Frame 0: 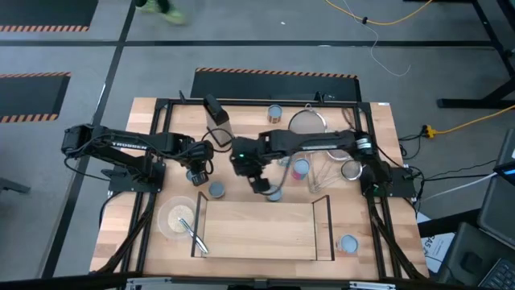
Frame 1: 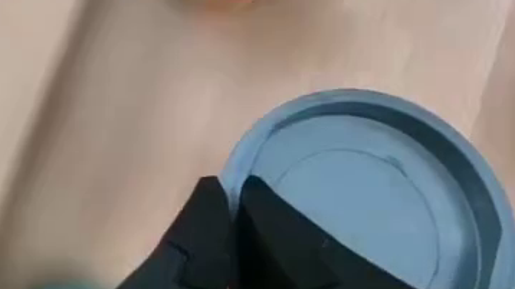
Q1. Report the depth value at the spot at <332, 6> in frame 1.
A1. Roughly 27.5 centimeters.

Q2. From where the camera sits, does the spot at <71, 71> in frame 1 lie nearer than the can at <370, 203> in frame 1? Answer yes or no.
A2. no

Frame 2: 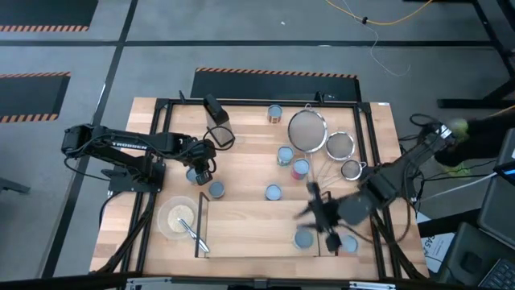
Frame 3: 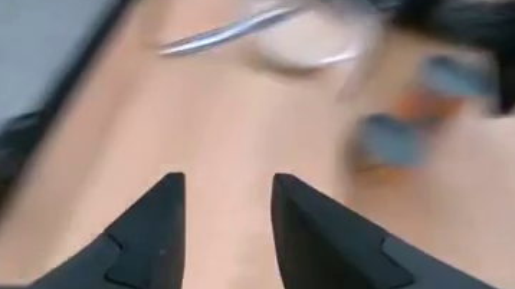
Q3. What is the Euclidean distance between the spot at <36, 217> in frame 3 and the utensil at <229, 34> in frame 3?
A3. Approximately 26.7 centimeters.

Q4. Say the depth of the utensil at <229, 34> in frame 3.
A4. It's 49.4 centimeters away.

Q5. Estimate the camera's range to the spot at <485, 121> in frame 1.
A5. I'd estimate 29.0 centimeters.

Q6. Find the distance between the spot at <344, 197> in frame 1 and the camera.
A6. About 11.4 centimeters from the camera.

